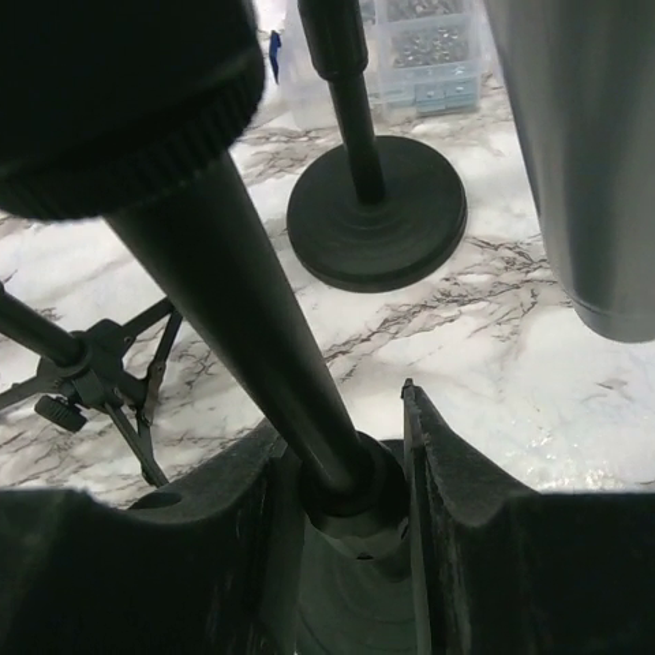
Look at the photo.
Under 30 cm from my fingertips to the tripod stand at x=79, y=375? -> yes
